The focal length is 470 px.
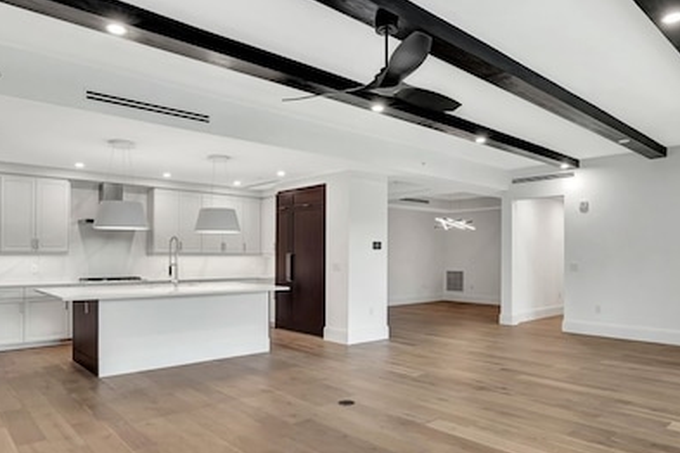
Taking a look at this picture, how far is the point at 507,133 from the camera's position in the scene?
6254mm

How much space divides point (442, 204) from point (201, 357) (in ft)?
28.4

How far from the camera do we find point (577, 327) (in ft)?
25.3

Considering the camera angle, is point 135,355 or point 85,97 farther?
point 135,355

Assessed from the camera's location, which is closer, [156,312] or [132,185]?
[156,312]

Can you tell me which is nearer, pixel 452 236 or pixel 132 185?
pixel 132 185

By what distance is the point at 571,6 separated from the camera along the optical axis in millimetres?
3021

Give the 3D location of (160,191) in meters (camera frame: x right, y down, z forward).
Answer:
(-3.00, -0.57, 7.99)

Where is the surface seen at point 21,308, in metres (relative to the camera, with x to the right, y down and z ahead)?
(-4.35, 1.15, 6.50)

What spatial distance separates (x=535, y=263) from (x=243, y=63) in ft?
25.4

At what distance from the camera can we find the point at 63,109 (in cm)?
406

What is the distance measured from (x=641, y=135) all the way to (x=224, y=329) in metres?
5.94

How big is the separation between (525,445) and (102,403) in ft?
11.5

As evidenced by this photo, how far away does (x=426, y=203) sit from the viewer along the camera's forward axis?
1256 centimetres

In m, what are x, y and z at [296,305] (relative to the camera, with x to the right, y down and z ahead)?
(-0.72, 1.35, 7.90)

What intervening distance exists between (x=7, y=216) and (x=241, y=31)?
525cm

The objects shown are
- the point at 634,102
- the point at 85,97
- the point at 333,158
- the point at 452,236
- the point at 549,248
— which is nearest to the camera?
the point at 85,97

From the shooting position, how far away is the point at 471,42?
3.41m

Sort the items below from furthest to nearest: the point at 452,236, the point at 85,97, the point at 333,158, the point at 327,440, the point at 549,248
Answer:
the point at 452,236 > the point at 549,248 > the point at 333,158 > the point at 85,97 > the point at 327,440

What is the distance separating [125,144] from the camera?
17.7ft

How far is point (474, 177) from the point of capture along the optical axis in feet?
26.5

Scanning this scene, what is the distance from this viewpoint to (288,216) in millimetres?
8206

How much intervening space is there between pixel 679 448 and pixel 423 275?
9.57 metres
